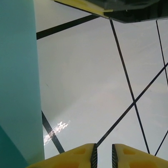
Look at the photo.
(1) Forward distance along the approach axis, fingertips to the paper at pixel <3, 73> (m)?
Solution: Estimated 0.016 m.
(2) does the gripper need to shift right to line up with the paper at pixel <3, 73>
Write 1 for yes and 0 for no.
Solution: 0
